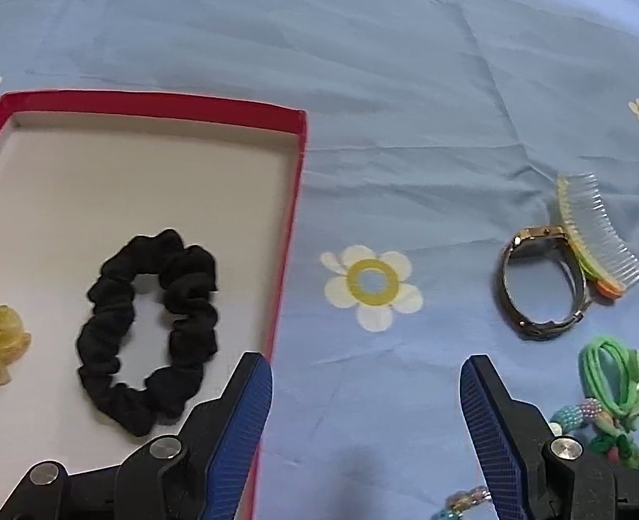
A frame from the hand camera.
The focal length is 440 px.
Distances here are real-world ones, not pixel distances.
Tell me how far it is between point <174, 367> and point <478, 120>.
240mm
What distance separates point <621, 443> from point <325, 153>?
222mm
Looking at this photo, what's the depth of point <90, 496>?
70mm
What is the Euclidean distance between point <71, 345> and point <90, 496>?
130mm
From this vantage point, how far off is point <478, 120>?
272mm
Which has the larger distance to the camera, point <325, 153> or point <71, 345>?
point <325, 153>
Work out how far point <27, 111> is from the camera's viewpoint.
234mm
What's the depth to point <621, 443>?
156mm
